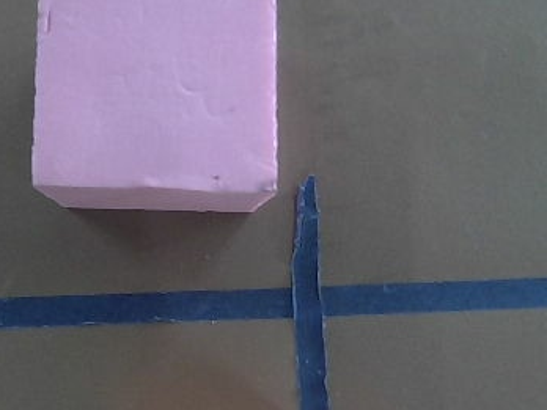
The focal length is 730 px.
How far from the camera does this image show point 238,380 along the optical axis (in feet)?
0.78

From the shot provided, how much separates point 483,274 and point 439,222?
0.86 inches

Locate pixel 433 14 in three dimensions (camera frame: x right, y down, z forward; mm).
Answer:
(55, -66, 259)

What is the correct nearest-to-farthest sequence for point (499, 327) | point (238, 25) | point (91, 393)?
1. point (238, 25)
2. point (91, 393)
3. point (499, 327)

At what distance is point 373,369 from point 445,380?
0.02 m

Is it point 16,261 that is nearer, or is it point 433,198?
point 16,261

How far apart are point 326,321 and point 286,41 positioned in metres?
0.10

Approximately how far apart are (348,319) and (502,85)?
0.10 m

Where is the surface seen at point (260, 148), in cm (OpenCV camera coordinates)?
(-0.3, -1.4, 18.6)

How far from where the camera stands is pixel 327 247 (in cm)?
24.5

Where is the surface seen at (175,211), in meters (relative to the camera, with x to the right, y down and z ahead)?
(-0.032, 0.002, 0.239)

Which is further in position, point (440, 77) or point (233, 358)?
point (440, 77)

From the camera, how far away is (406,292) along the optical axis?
0.812ft

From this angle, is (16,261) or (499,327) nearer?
(16,261)

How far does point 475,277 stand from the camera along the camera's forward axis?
0.25 m

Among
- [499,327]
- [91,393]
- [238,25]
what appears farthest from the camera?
[499,327]

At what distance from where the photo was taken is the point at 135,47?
0.603 ft

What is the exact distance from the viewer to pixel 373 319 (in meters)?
0.24

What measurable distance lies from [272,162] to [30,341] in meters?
0.10

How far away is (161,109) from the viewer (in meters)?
0.18

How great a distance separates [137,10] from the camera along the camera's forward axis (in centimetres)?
18.5

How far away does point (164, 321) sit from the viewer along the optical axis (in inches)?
9.24
